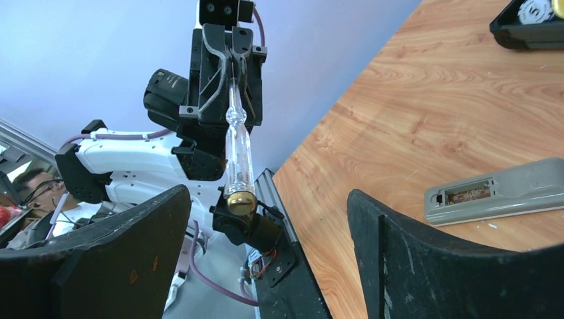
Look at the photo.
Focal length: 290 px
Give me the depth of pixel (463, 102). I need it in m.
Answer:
0.412 m
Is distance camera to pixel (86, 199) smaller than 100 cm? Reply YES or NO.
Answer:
YES
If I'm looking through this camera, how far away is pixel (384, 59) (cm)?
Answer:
68.4 cm
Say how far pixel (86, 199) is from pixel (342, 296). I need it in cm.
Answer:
45.8 cm
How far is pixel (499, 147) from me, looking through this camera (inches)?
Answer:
13.0 in
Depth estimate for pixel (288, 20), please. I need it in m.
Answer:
0.718 m
